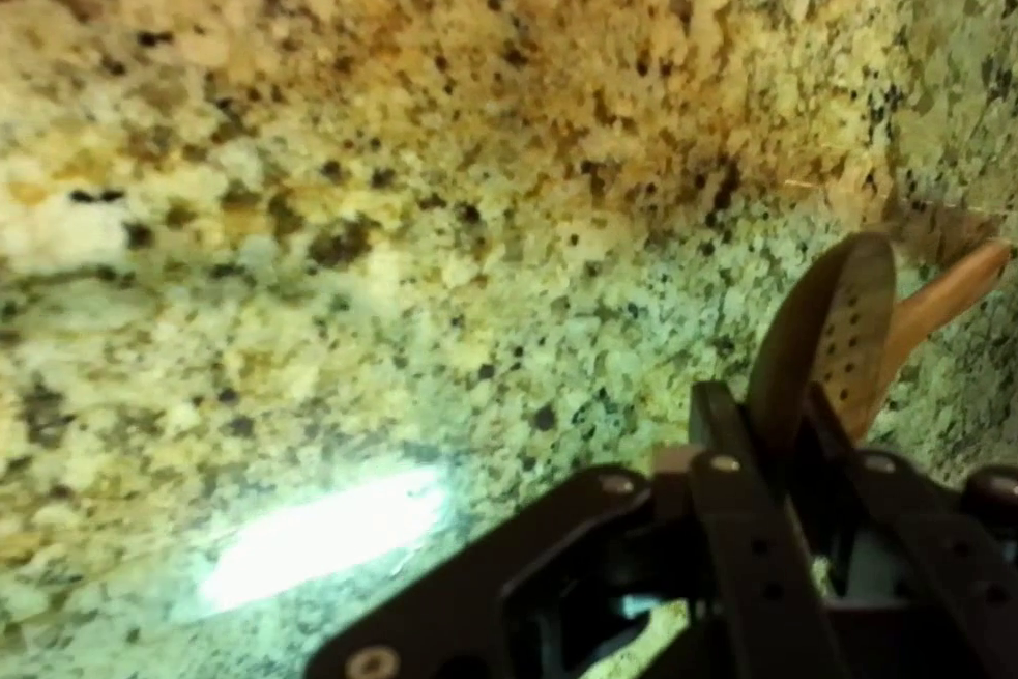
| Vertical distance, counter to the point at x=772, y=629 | 14.7 centimetres |
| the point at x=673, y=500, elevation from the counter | 10.9 centimetres |
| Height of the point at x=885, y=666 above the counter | 15.2 centimetres |
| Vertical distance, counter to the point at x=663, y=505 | 10.8 centimetres |
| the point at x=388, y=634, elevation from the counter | 11.8 centimetres |
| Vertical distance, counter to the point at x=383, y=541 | 0.0 centimetres |
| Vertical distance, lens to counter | 19.1 centimetres |
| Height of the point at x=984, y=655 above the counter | 16.2 centimetres |
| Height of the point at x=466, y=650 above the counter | 12.5 centimetres |
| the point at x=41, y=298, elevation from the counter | 0.0 centimetres |
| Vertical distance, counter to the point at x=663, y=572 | 11.2 centimetres |
